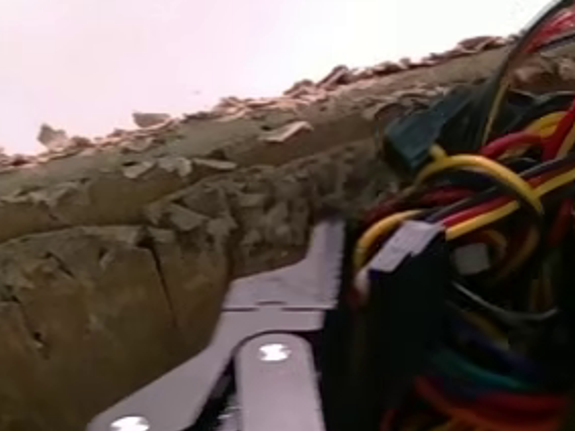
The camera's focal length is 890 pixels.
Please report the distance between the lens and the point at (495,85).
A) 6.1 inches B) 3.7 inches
A

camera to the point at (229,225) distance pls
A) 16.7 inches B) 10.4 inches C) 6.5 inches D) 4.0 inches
C

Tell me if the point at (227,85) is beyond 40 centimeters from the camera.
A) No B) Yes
B

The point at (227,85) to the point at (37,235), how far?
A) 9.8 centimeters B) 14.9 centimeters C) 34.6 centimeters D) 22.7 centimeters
C

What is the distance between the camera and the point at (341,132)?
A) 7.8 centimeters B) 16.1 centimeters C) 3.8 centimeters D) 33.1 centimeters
B

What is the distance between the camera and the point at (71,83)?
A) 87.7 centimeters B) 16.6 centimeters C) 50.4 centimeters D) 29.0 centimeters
C

